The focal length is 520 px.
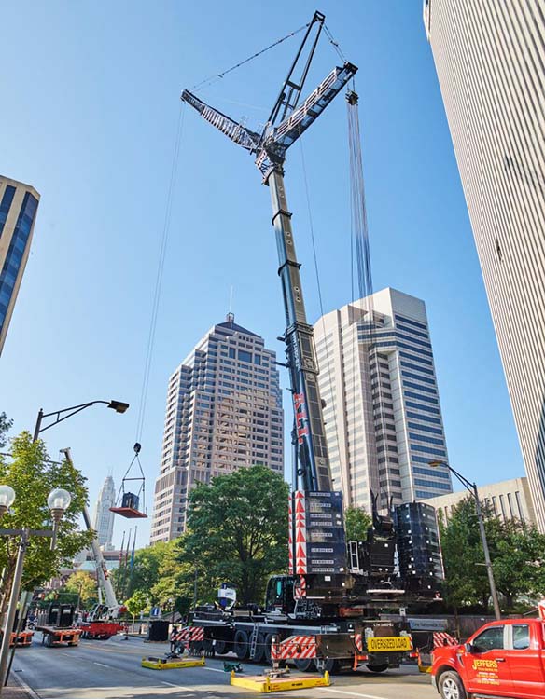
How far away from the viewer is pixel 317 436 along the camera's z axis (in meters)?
21.6

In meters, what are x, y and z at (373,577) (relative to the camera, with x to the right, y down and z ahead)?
(3.52, 7.93, 18.05)

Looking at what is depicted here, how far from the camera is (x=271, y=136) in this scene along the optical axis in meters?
33.0

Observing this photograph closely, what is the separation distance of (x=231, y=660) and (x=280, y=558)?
2354 cm

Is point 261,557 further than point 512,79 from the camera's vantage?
Yes

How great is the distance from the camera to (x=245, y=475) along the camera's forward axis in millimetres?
47406

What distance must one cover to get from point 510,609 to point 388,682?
94.7ft

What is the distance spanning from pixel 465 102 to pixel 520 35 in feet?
39.1

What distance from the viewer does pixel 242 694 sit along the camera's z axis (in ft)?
39.0

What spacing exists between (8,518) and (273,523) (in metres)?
29.6

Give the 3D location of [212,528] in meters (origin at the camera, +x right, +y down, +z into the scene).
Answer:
(-5.29, 15.80, 45.66)

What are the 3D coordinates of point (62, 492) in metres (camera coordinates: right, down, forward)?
(-4.36, 2.97, 10.77)

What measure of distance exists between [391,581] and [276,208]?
19853mm

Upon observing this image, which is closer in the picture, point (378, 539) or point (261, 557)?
point (378, 539)

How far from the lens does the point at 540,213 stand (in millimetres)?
35000

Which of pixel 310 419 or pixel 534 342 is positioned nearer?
pixel 310 419

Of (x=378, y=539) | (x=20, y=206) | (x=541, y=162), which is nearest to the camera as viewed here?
(x=378, y=539)

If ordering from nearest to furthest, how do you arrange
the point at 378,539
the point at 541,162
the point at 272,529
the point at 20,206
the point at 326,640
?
the point at 326,640 → the point at 378,539 → the point at 541,162 → the point at 272,529 → the point at 20,206

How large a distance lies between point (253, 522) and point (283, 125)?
31956 mm

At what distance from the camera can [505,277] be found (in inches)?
1681

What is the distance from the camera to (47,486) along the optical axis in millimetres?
20625

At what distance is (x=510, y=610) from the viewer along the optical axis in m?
36.9

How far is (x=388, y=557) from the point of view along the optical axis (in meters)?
18.5
